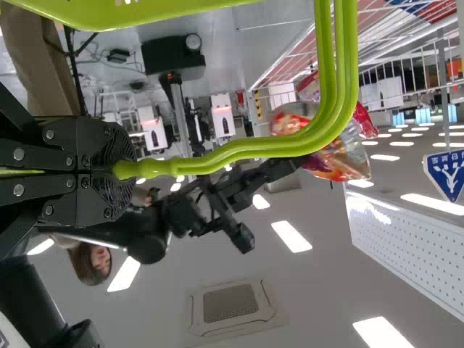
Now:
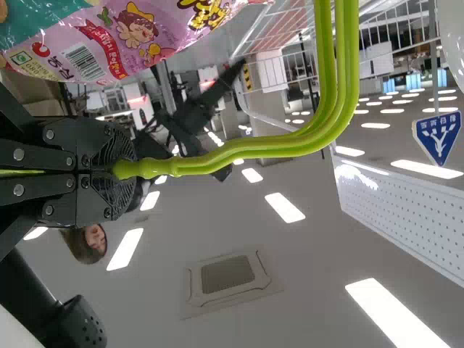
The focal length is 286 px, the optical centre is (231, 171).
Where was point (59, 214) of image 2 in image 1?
on the gripper
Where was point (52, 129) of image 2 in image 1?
on the gripper
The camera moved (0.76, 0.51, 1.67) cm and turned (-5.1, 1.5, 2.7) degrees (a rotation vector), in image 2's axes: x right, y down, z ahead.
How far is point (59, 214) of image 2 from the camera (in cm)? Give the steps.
Match in image 1: it moves with the camera, so can't triangulate
Estimated depth ≈ 13.2 cm
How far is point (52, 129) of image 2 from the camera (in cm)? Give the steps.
Match in image 1: it moves with the camera, so can't triangulate
Estimated depth ≈ 12.6 cm
